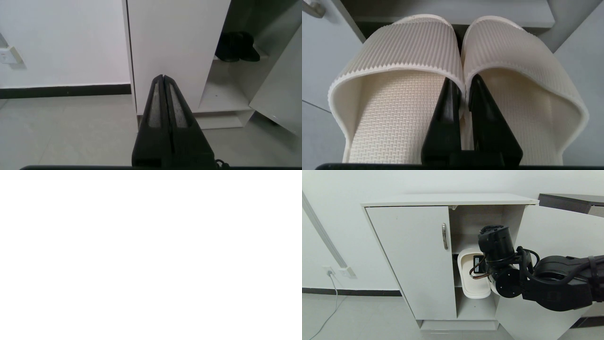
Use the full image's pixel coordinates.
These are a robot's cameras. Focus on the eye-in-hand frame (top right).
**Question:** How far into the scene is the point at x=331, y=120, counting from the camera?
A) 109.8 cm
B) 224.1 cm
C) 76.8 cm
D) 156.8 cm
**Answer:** C)

